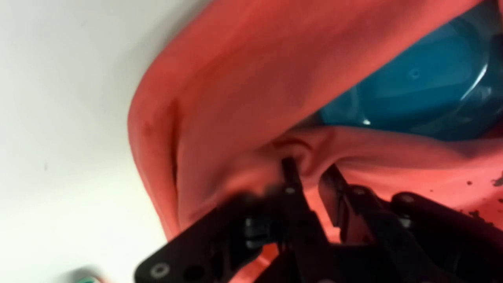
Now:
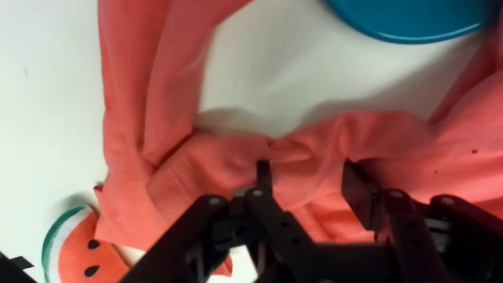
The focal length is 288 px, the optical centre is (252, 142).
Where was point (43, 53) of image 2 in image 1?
[64, 153]
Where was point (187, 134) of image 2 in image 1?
hidden
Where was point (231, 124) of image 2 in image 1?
hidden
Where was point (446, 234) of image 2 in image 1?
on the gripper
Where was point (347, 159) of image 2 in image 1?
moved
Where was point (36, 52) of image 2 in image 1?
[58, 152]
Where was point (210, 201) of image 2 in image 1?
on the gripper
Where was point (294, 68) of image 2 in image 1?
hidden
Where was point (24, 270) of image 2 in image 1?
out of view
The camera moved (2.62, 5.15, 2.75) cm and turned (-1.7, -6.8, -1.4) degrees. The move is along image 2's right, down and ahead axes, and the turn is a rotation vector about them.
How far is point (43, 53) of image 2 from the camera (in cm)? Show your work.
Same point in image 1: (64, 153)
Lens distortion: small
Corrected for the turn = (64, 153) rotated by (1.7, 6.8, 1.4) degrees = (109, 140)
Disparity in y = 140 − 53 = 87 px
Pixels from centre = 140 − 142 = -2 px
Depth = (focal length × move down − pixels from centre × move ahead) ÷ disparity = (288 × 5.15 − (-2) × 2.75) ÷ 87 = (1483.2 − (-5.5)) ÷ 87 = 1488.7 ÷ 87 = 17.1 cm
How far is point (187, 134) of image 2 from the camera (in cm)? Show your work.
Same point in image 1: hidden, so can't triangulate
Depth ≈ 17.2 cm
